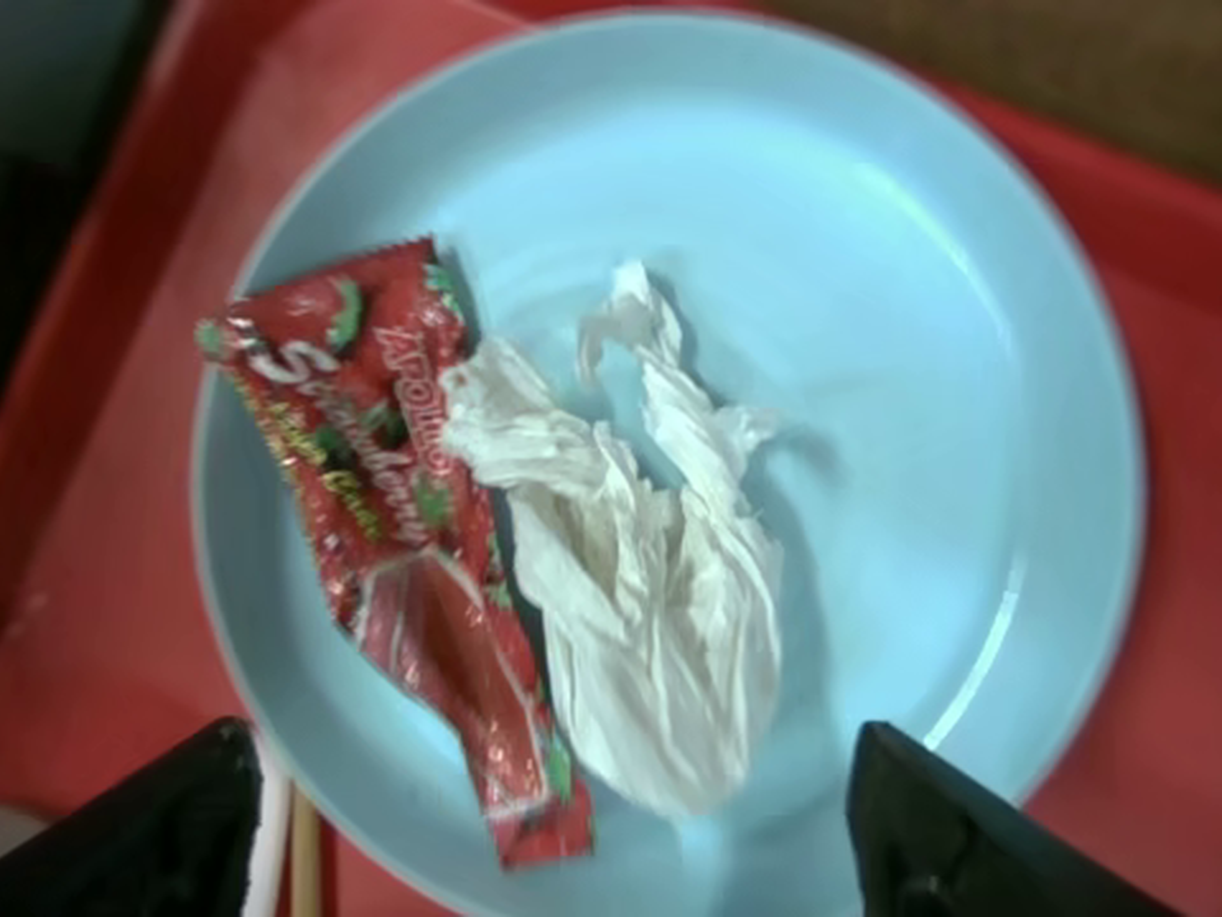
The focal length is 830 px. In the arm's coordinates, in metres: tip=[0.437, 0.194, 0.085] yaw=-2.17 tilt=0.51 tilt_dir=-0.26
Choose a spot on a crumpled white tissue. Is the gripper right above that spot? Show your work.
Crumpled white tissue: at (635, 599)
Spot straight below the gripper: (615, 651)
Gap right in the image ≈ 0.003 m
Gap up in the image ≈ 0.010 m
Image right, in the arm's axes = (cos(yaw), sin(yaw)) = (cos(-2.17), sin(-2.17)) = (-0.564, -0.826)
Image up, in the arm's axes = (-sin(yaw), cos(yaw)) = (0.826, -0.564)
Move = gap right · image right + gap up · image up = 0.003 · (-0.564, -0.826) + 0.010 · (0.826, -0.564) = (0.007, -0.008) m
New position = tip + move = (0.437, 0.194) + (0.007, -0.008) = (0.444, 0.186) m
Distance to move = √(0.007² + (-0.008)²) = 0.011 m
Lined up (within 0.02 m)? 0.011 < 0.02, so yes
